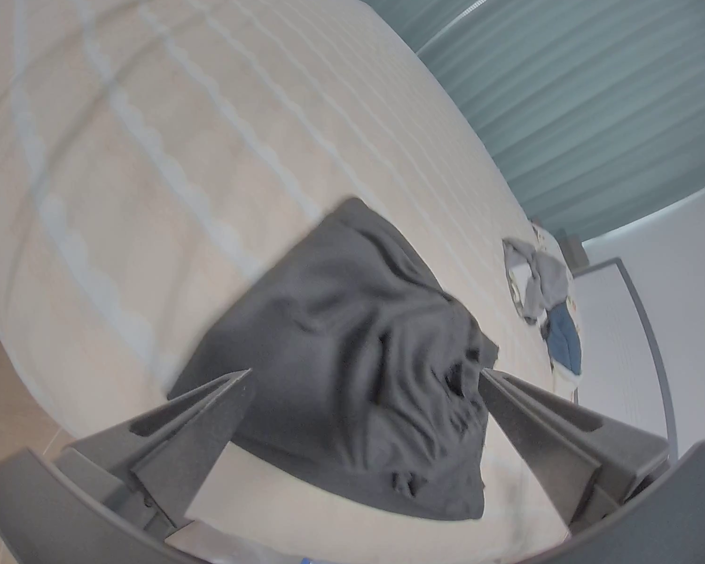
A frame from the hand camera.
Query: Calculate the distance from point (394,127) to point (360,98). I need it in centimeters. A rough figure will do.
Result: About 8 centimeters.
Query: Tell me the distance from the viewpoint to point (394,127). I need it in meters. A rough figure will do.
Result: About 0.35 meters.
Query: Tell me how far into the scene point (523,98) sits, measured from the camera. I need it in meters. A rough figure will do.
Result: About 0.94 meters.
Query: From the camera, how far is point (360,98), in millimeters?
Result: About 311 millimeters.
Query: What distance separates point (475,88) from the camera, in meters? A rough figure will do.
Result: About 1.03 meters.
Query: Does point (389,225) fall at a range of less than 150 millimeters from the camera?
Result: No.
